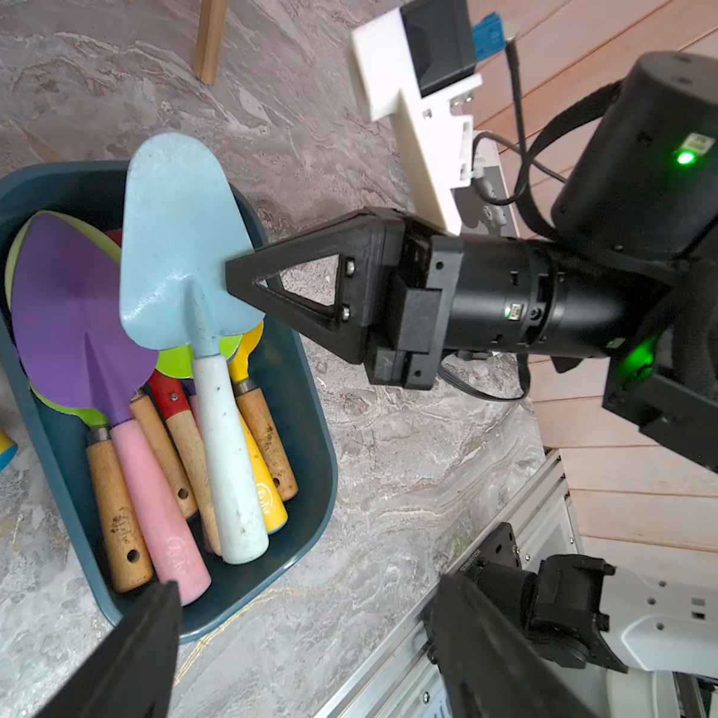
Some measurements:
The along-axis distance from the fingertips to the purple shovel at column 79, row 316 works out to six inches.
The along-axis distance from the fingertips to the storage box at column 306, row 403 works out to seven inches.
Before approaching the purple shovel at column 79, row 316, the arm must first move five inches left and zero inches up.
